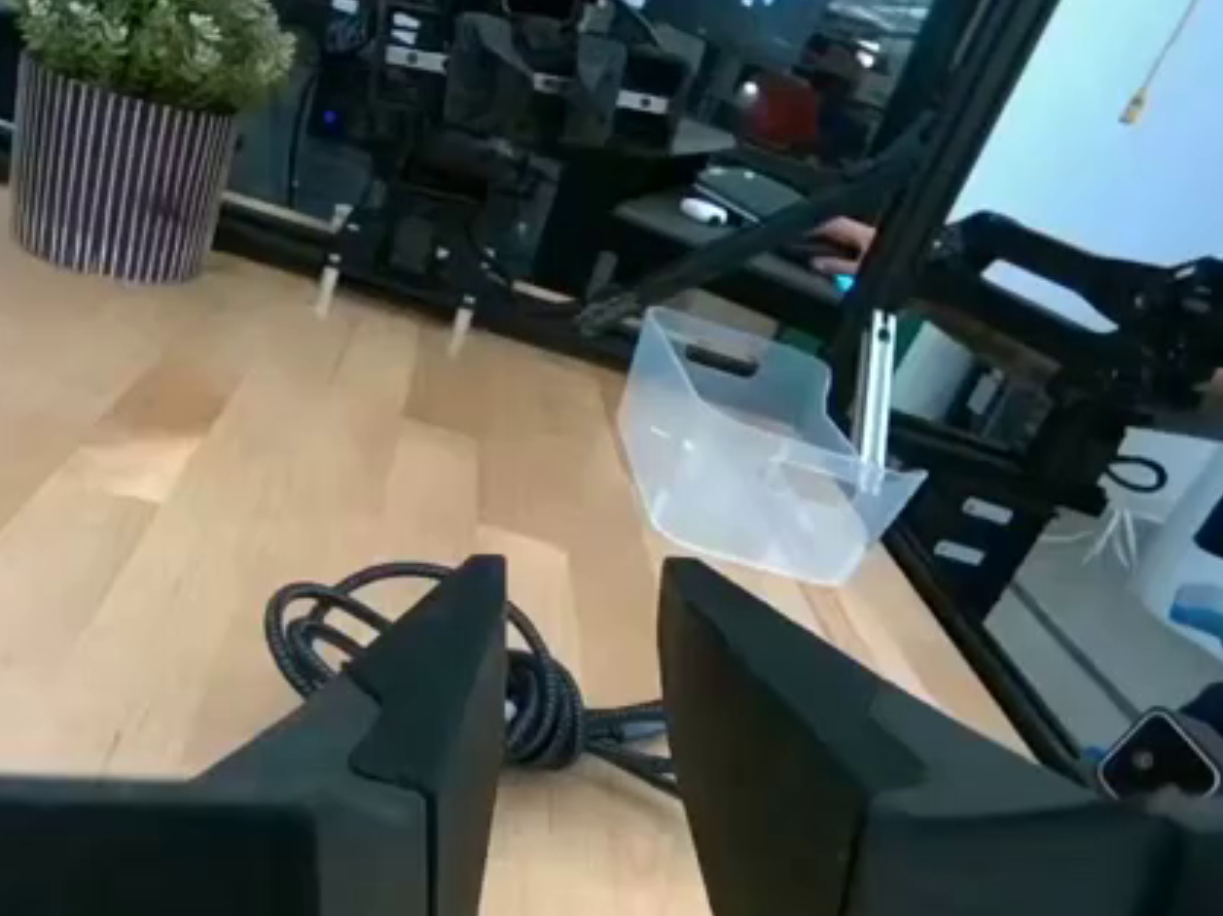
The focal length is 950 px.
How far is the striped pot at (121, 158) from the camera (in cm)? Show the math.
True span: about 11.3 cm
Opposite edges: (90, 270), (129, 96)
Span in pixels = sqrt((129 - 90)^2 + (270 - 96)^2) = 178 px
Distance from the camera = focal length * true span / span in pixels = 950 * 11.3 / 178 = 60.3 cm
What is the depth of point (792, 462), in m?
0.515
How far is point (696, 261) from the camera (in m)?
0.731
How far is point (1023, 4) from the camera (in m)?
0.661
